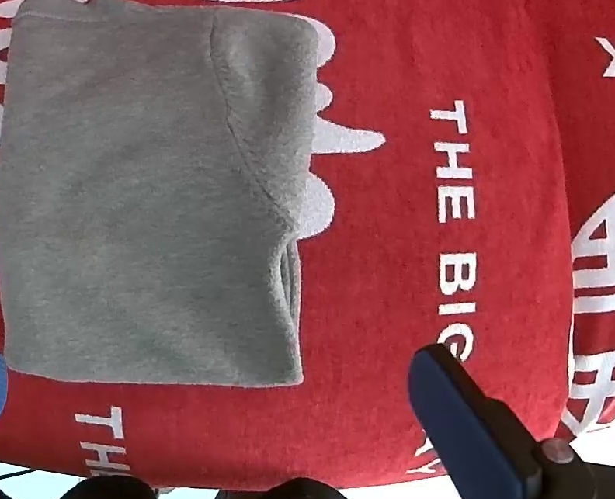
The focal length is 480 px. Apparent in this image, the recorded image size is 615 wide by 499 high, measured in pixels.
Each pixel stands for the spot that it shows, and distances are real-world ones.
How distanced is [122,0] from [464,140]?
0.996 feet

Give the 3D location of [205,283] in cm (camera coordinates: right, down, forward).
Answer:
(-6.0, 2.1, 27.8)

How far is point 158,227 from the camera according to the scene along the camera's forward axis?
277mm

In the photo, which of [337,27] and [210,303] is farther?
[337,27]

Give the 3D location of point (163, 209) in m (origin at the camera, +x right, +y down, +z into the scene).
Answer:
(-0.087, -0.024, 0.277)

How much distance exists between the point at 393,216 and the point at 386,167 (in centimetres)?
3.8

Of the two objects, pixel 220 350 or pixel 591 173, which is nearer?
pixel 220 350

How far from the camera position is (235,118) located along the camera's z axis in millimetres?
286

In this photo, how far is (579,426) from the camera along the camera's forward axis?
1.375 feet

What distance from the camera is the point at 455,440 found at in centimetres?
9.7

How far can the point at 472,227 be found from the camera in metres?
0.364

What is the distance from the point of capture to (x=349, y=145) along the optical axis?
0.358 m

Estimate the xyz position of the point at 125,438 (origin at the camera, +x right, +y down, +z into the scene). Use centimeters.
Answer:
(-13.6, 15.2, 33.3)

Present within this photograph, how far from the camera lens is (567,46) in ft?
1.400

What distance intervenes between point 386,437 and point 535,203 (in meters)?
0.230

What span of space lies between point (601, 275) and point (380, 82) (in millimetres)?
285

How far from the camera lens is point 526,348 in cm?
37.2

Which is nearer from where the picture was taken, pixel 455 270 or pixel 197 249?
pixel 197 249

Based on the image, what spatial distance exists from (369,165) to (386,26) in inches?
5.24

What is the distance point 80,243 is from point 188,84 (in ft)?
0.412

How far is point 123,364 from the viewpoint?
28.0 centimetres
